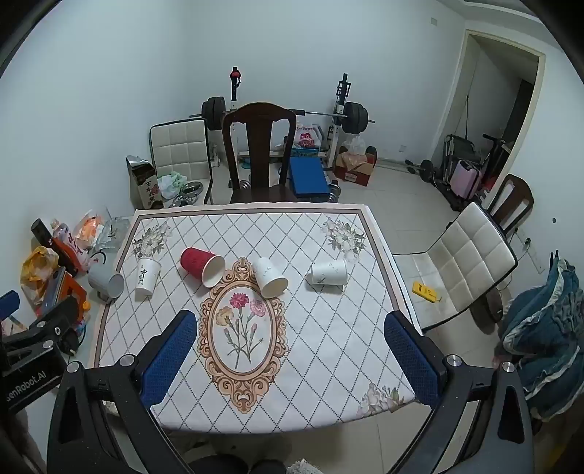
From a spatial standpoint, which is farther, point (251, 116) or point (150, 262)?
point (251, 116)

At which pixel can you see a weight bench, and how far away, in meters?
[309, 176], 1.849 meters

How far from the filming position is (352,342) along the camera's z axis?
50.7 centimetres

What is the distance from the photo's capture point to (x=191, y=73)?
1.51 m

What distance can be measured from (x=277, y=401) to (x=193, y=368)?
20.5 cm

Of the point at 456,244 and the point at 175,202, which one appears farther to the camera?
the point at 175,202

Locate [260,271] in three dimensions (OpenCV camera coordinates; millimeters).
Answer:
(-73, 58, 556)

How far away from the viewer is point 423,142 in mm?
2387

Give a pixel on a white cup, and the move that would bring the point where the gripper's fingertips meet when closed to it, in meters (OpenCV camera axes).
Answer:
(269, 276), offset (-0.051, 0.032, 0.408)

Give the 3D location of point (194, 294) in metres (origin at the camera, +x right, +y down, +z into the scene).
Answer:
(-0.256, 0.123, 0.558)

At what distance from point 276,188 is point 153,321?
1122 millimetres

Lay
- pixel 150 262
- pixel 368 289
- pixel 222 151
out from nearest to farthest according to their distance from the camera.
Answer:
pixel 150 262 → pixel 368 289 → pixel 222 151

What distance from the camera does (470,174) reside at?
1.90 metres

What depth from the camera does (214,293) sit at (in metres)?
0.56

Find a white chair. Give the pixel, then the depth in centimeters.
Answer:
[456, 266], 90.8 centimeters

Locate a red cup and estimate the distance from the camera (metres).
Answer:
(202, 266), 0.523 metres

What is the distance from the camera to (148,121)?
1093 millimetres

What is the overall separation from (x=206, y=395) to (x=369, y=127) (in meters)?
2.75

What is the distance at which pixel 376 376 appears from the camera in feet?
1.48

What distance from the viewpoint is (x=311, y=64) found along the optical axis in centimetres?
162.7

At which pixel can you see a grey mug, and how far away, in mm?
(106, 280), 463 mm

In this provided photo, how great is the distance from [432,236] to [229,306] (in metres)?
2.04
